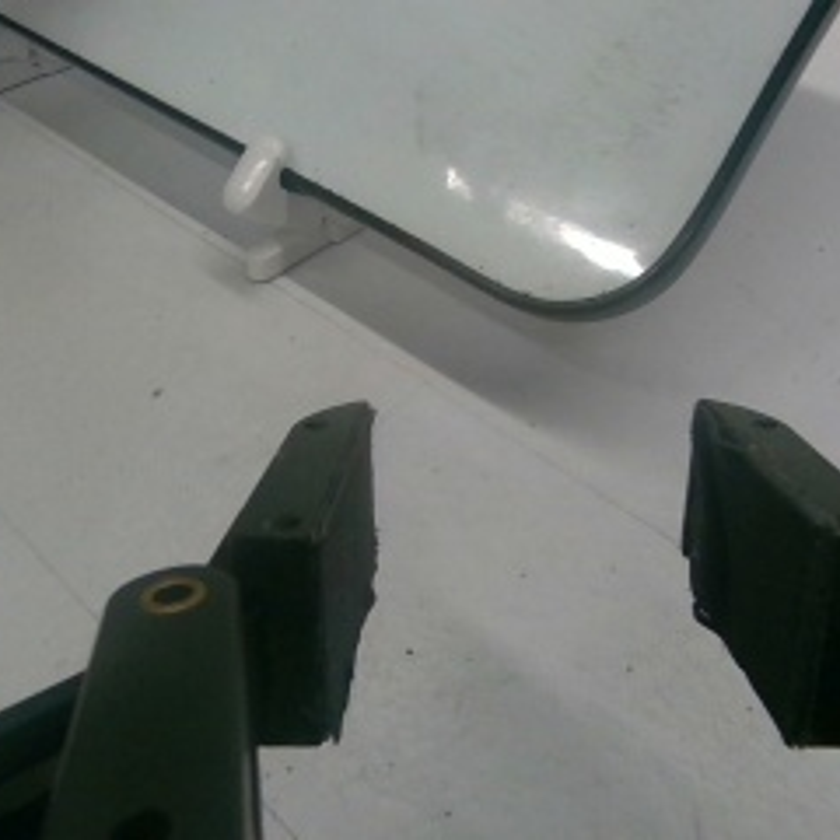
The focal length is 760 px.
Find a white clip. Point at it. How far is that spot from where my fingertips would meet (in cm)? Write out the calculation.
Where the fingertips would meet: pixel (524, 463), depth ≈ 11.2 cm
White clip: pixel (309, 225), depth ≈ 22.1 cm
Forward = object depth - fingertip depth = 22.1 - 11.2 = 10.9 cm
Right of the fingertips ≈ -5.4 cm
Down from the fingertips ≈ -6.3 cm
Straight-line distance = sqrt(forward^2 + right^2 + down^2) = sqrt(10.9^2 + (-5.4)^2 + (-6.3)^2) = 13.7 cm
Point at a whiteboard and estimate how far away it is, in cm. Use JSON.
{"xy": [523, 131], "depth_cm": 17.6}
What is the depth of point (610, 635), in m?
0.15
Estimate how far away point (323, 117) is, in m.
0.20
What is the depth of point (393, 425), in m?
0.19
